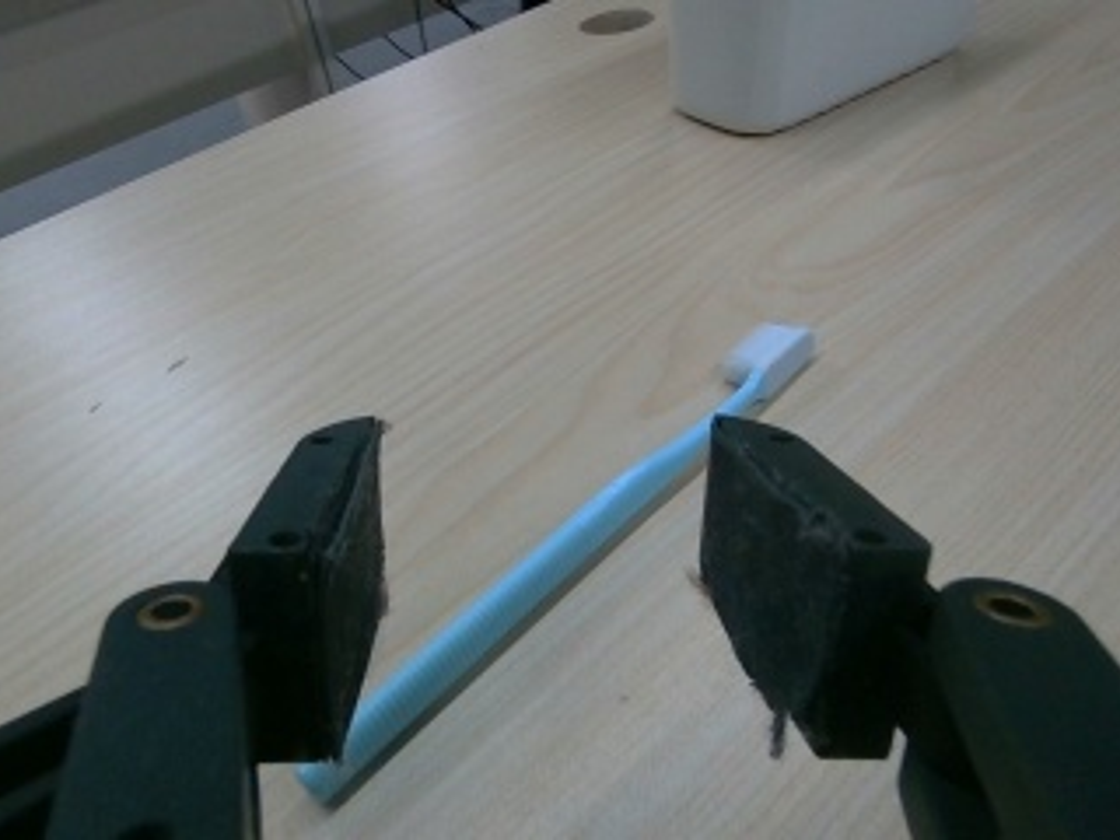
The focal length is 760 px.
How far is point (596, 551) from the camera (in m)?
0.199
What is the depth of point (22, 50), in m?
0.954
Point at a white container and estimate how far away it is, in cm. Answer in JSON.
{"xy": [778, 61], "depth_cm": 32.2}
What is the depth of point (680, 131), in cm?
38.7
